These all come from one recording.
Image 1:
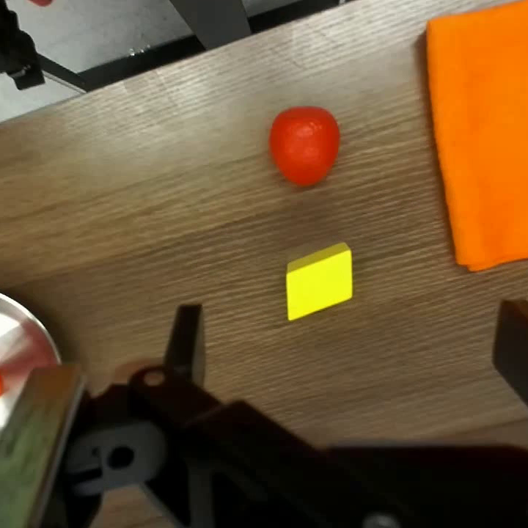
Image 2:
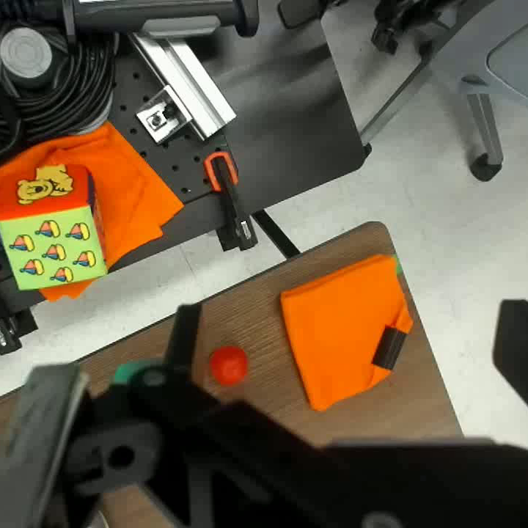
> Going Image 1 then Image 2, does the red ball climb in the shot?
no
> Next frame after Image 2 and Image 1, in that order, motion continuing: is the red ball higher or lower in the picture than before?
higher
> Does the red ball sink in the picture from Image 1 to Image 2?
yes
